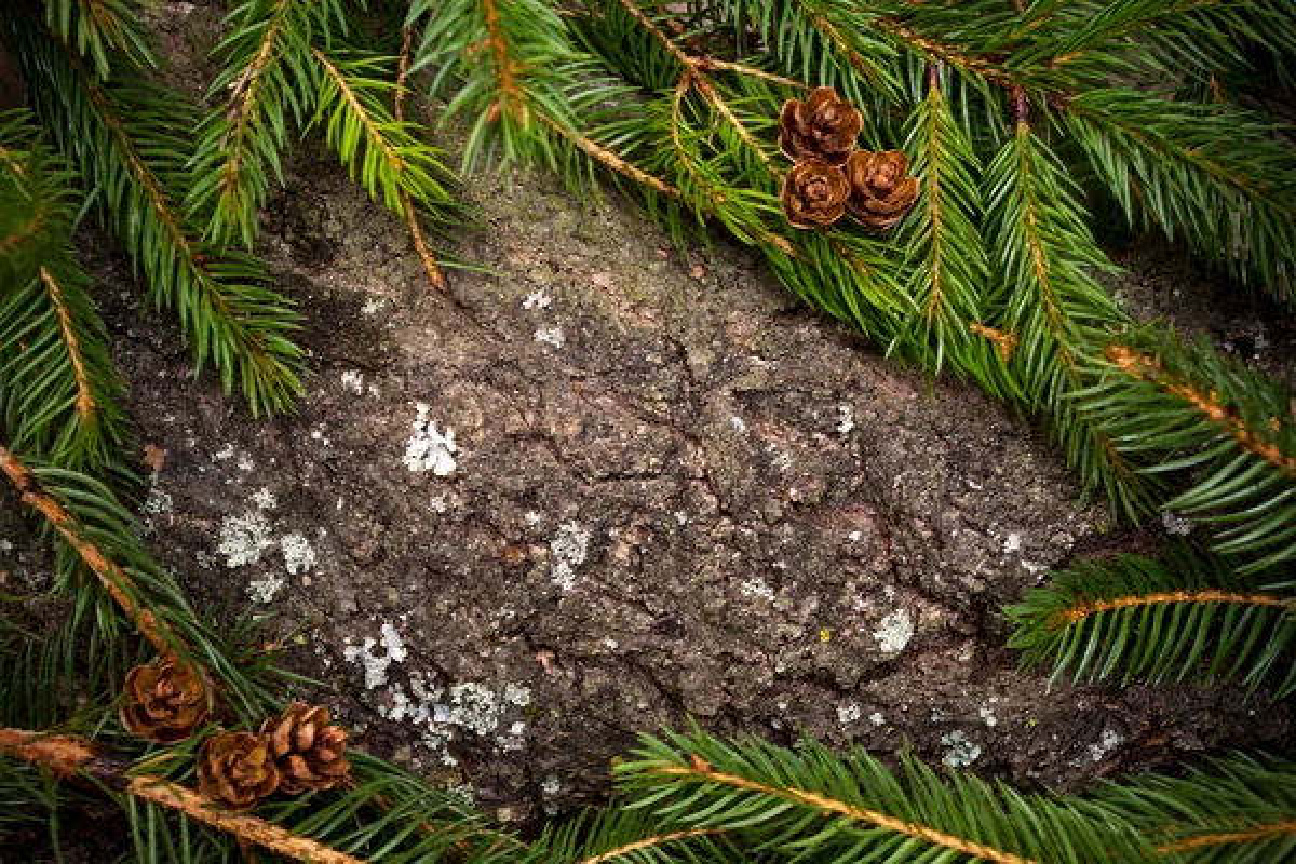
What gripper opening do I need for the conifer sprig at x=1053, y=301? Round it. Answer in a sentence.

To grasp the conifer sprig at x=1053, y=301, the gripper must open about 3 cm.

What's the biggest dimension of the pine cone cluster at x=236, y=752? Round it. Answer in a sentence.

The longest side of the pine cone cluster at x=236, y=752 is approximately 5 cm.

Give your best guess for how wide the brown pine cone at x=305, y=748 is. Round it. Answer in a sentence.

The real-world width of the brown pine cone at x=305, y=748 is close to 2 cm.

Which of these two is the bigger thing: the brown branch stem at x=405, y=193, the conifer sprig at x=1053, y=301? Answer in a sentence.

Of the brown branch stem at x=405, y=193 and the conifer sprig at x=1053, y=301, the object with the longer maximum extent is the conifer sprig.

